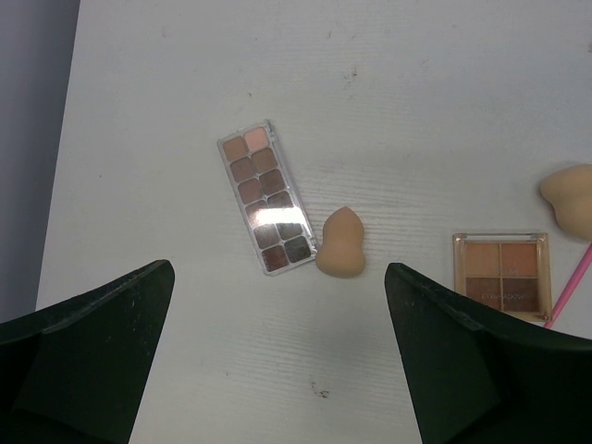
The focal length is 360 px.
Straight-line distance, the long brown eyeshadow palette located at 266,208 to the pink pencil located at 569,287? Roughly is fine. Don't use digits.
Ten inches

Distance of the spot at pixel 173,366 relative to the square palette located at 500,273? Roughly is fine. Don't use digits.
Eleven inches

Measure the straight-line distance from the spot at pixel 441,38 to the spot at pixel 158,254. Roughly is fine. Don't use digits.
Twelve inches

